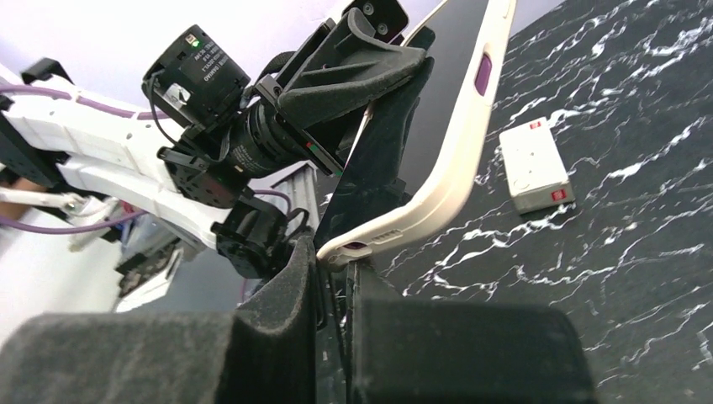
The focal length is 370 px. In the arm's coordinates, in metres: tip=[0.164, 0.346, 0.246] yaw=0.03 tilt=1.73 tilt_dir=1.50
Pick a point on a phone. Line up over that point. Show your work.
Phone: at (404, 121)
Spot straight below the gripper: below the image
Gap right in the image ~ 0.045 m
Gap up in the image ~ 0.031 m
Image right, in the arm's axes = (cos(yaw), sin(yaw)) = (cos(0.03), sin(0.03)) = (1.000, 0.030)
Image up, in the arm's axes = (-sin(yaw), cos(yaw)) = (-0.030, 1.000)
Move = gap right * image right + gap up * image up = 0.045 * (1.000, 0.030) + 0.031 * (-0.030, 1.000) = (0.044, 0.032) m
New position = tip + move = (0.164, 0.346) + (0.044, 0.032) = (0.208, 0.378) m
Length of the move = sqrt(0.044**2 + 0.032**2) = 0.054 m
Lined up already (within 0.02 m)? 0.054 >= 0.02, so no
